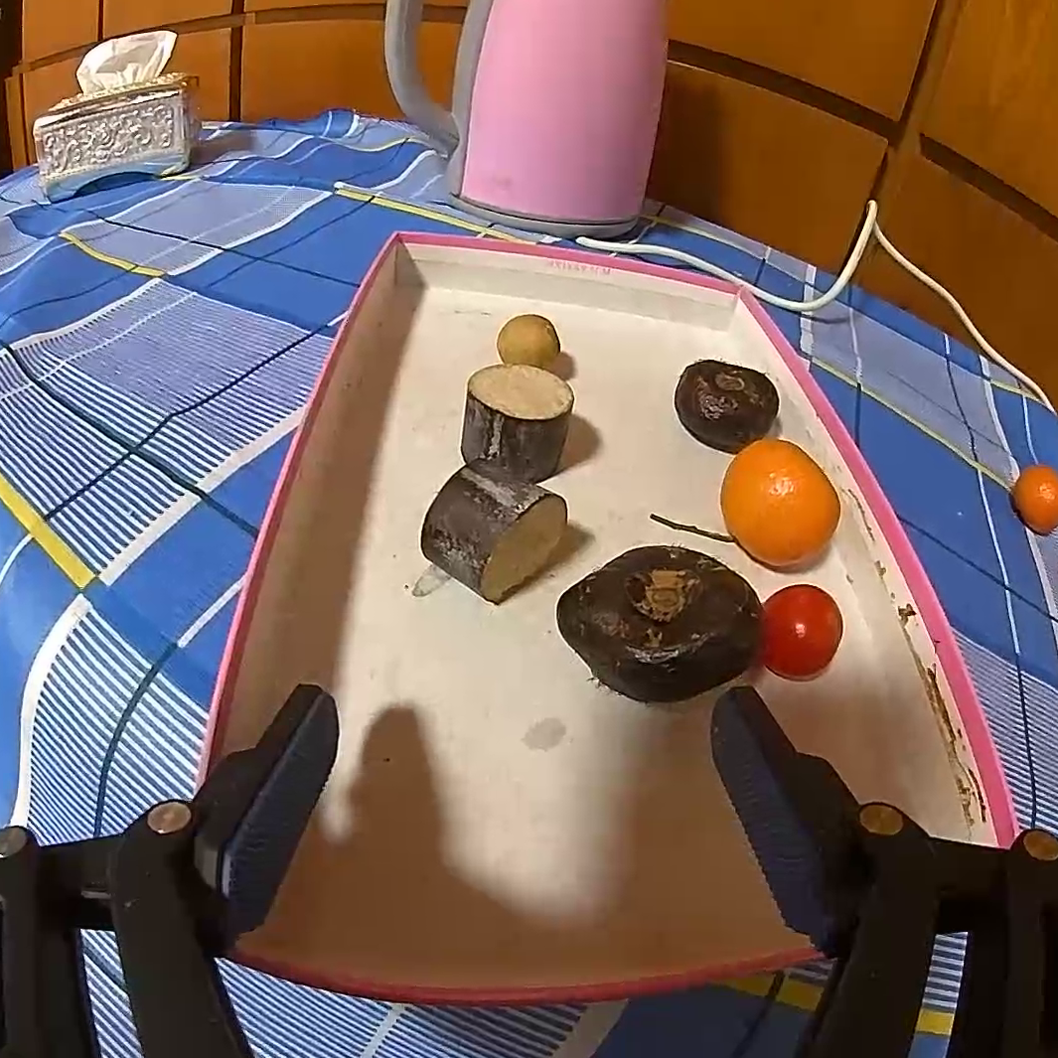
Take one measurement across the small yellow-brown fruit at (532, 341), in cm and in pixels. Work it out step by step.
Actual span ≈ 2.5 cm
Edge pixels: (497, 336), (560, 345)
Span in pixels = √((560 - 497)² + (345 - 336)²) = 64 px
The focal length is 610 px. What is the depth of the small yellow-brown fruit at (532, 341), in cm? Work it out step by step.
Distance from the camera = focal length × actual span / span in pixels = 610 × 2.5 / 64 = 23.8 cm
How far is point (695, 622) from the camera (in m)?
0.136
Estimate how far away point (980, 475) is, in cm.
29.0
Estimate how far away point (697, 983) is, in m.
0.082
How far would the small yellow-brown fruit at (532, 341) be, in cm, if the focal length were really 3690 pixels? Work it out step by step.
Distance from the camera = focal length × actual span / span in pixels = 3690 × 2.5 / 64 = 144.1 cm
